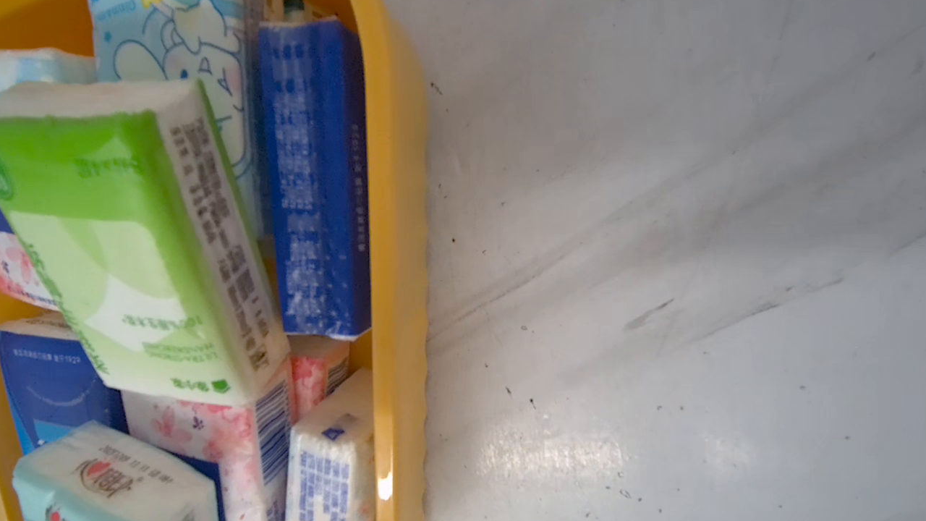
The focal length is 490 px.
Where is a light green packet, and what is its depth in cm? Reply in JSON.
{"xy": [97, 161], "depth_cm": 9.8}
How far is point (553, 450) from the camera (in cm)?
18.2
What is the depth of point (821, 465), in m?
0.156
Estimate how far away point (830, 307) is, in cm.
14.5
